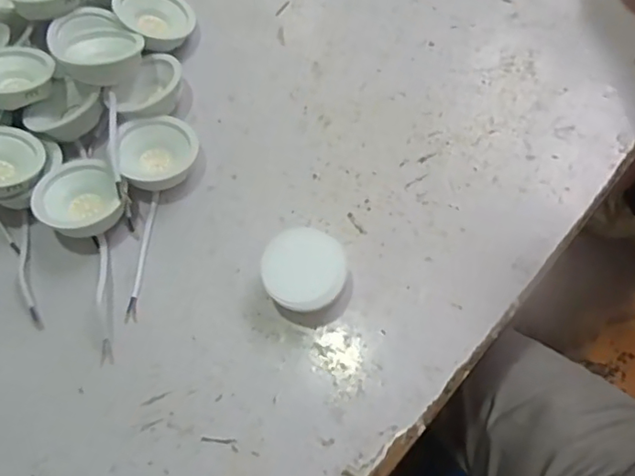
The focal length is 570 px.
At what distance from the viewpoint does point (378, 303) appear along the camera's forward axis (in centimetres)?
44.7

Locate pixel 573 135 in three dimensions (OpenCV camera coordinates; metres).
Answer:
(0.219, -0.087, 0.478)

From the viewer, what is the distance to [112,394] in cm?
44.7

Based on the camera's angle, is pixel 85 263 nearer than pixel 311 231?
No

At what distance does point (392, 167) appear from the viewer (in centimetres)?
48.9

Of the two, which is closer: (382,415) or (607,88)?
(382,415)

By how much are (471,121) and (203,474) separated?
35.6 centimetres

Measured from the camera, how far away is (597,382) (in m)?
0.514

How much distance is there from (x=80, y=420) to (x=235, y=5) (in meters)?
0.406

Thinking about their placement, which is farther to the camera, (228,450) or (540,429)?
(540,429)

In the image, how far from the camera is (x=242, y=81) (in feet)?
1.774

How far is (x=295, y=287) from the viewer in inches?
16.63

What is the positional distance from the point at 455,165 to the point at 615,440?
26.5 centimetres

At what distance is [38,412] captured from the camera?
1.470 ft

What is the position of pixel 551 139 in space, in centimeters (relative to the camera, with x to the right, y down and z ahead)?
(20.0, -8.4, 47.9)

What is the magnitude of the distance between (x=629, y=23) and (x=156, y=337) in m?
0.504

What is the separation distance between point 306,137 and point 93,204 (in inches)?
7.46

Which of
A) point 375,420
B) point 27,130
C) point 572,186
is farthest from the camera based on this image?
point 27,130

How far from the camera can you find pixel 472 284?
1.458ft

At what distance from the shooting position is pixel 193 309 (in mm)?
462

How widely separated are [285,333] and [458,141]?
0.219 m

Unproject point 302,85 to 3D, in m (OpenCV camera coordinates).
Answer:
(-0.013, -0.141, 0.530)

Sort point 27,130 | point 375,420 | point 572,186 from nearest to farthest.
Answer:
point 375,420
point 572,186
point 27,130
